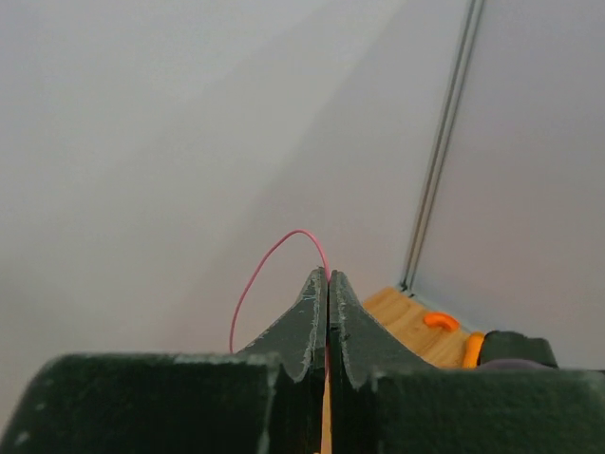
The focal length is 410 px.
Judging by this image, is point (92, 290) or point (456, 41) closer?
point (92, 290)

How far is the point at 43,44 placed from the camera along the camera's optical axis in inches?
15.96

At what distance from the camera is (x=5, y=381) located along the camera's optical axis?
51.1 centimetres

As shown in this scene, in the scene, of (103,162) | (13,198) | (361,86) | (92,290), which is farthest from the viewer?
(361,86)

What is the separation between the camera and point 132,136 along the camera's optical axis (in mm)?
497

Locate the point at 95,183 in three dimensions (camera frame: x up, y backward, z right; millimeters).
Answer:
(50, -489, -237)

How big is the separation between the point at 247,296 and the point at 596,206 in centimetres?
70.6

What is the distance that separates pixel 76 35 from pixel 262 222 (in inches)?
14.48

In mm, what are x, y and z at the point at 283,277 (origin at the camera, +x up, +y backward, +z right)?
(-98, -800, -35)

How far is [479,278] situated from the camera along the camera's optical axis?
3.319 ft

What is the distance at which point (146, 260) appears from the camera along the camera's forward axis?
578mm

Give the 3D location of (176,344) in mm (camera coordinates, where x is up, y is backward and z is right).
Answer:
(-190, -678, -203)

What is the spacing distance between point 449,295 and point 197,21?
2.971 feet

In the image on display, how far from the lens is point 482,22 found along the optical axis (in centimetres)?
84.4

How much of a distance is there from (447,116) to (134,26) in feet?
2.350

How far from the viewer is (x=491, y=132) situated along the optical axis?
89.2 cm

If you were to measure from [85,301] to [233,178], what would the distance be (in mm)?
255

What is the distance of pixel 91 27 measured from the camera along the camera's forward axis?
1.396 feet

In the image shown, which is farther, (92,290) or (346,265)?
(346,265)

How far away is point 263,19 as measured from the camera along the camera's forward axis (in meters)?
0.550

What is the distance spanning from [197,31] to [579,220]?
0.793m

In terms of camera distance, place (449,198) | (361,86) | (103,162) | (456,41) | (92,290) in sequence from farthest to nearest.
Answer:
(449,198), (456,41), (361,86), (92,290), (103,162)
